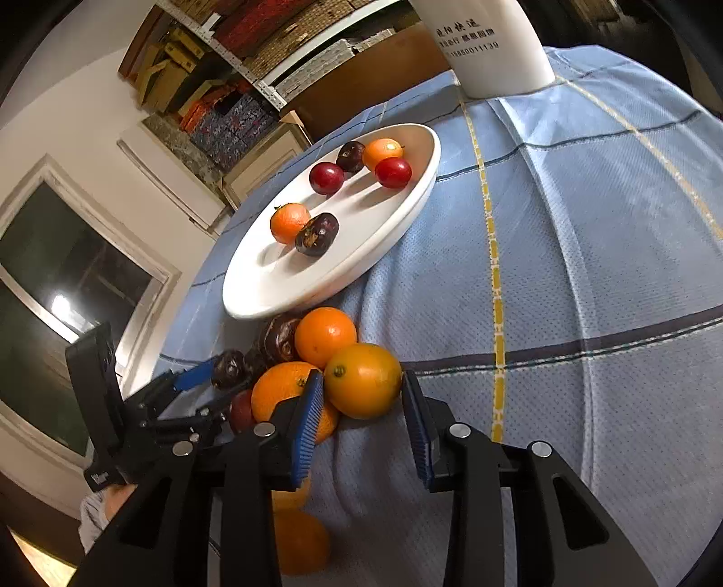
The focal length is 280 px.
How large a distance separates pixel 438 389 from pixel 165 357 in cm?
50.1

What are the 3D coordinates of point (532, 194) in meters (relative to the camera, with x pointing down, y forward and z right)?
(-0.073, 0.145, 0.110)

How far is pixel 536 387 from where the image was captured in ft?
0.31

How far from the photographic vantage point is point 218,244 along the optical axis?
0.59 meters

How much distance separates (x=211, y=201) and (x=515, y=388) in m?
1.71

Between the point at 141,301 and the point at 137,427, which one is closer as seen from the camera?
the point at 137,427

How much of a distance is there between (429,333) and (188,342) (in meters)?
0.40

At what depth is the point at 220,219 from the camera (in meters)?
1.42

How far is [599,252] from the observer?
101 mm

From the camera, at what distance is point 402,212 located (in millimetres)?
153

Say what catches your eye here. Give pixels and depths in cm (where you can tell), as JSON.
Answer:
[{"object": "plate", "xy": [406, 198]}, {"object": "blue checked cloth", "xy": [587, 270], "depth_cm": 10.3}, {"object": "yellow-orange fruit", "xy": [362, 380], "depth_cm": 11.1}]

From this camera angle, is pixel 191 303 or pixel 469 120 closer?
pixel 469 120

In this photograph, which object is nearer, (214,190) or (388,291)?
(388,291)

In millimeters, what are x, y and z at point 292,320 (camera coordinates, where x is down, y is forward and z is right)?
(8, 165, -43)

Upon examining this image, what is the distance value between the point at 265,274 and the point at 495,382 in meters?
0.25

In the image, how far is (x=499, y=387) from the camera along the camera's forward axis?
0.11m

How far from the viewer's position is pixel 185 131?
3.797ft

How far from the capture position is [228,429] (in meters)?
0.20
